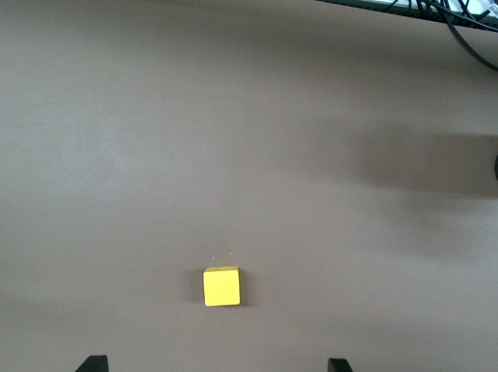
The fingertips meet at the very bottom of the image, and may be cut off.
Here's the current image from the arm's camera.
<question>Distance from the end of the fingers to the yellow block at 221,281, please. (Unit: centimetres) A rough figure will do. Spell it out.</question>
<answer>thirty-six centimetres</answer>
